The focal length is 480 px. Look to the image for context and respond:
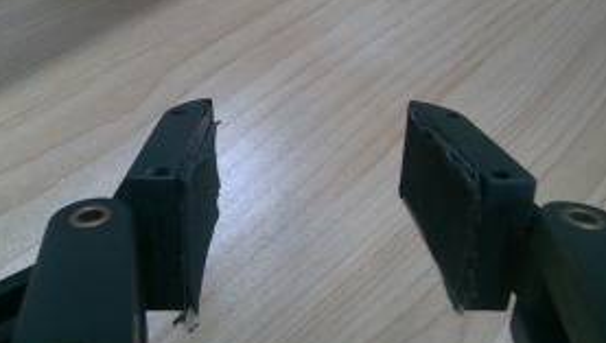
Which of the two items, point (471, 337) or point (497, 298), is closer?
point (497, 298)

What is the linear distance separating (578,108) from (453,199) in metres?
0.16

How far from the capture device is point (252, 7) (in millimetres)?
193

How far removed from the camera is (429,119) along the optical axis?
0.10 meters

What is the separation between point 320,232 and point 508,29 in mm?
137

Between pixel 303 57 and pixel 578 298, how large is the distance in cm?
14.5

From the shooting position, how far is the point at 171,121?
98 mm

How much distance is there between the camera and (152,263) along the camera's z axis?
8.1 cm

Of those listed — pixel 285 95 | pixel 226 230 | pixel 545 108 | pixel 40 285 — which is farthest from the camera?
pixel 545 108

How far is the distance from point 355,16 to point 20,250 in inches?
6.08

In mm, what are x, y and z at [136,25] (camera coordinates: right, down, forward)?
(-64, -57, 178)

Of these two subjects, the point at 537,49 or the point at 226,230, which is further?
the point at 537,49

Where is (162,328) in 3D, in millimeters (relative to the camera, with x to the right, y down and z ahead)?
(-41, 45, 138)

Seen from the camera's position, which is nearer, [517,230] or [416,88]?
[517,230]

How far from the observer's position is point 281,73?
18.3 centimetres

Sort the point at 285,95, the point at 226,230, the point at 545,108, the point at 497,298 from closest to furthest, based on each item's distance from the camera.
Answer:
1. the point at 497,298
2. the point at 226,230
3. the point at 285,95
4. the point at 545,108

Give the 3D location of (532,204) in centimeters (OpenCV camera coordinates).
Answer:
(3.7, 0.5, 7.9)

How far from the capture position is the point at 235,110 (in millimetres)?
172

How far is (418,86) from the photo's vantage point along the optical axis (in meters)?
0.20

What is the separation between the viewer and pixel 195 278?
0.293ft

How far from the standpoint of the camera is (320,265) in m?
0.16

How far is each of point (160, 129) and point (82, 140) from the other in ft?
0.25
